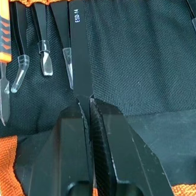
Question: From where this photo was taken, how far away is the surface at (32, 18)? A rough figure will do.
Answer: 147 mm

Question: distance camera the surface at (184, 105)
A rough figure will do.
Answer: 151 mm

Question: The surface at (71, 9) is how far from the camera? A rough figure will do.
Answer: 147 mm

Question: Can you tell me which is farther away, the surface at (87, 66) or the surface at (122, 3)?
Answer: The surface at (122, 3)

